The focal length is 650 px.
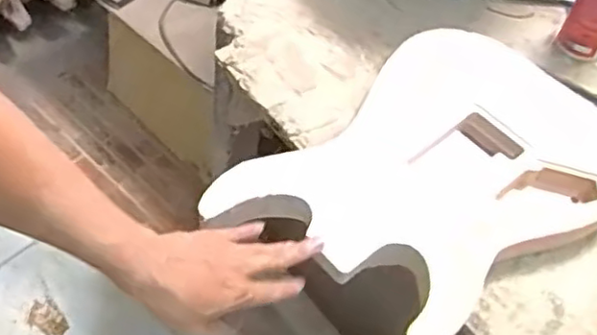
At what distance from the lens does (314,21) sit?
35.87 inches

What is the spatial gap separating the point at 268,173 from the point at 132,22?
2.776 feet

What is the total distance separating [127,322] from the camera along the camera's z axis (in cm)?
134.2

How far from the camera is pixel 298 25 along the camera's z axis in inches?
35.50

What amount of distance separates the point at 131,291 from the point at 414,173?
34.4cm

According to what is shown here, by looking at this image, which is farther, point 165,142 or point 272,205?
point 165,142

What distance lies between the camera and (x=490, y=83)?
0.78 meters

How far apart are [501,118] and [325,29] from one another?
10.89 inches

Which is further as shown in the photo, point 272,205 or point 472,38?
point 472,38

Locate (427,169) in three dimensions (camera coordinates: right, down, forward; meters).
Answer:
(0.141, 0.002, 0.720)

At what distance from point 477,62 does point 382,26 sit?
0.17 meters

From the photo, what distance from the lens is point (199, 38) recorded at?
142.3 centimetres

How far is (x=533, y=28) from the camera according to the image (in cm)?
94.6

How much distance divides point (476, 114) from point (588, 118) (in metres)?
0.16

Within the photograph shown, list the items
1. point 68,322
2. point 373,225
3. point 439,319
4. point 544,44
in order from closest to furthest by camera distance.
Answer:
point 439,319 < point 373,225 < point 544,44 < point 68,322

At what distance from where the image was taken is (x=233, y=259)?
1.900 feet

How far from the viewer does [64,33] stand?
1.83 meters

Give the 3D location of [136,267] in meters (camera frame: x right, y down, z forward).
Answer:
(-0.128, 0.079, 0.505)

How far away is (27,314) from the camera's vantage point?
132.7 centimetres

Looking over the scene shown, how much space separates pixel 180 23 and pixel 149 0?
92 millimetres

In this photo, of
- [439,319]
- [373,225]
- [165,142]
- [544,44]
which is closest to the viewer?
[439,319]

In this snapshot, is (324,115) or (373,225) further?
(324,115)

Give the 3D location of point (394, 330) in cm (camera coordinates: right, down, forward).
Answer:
(18.5, 31.4, 125.0)
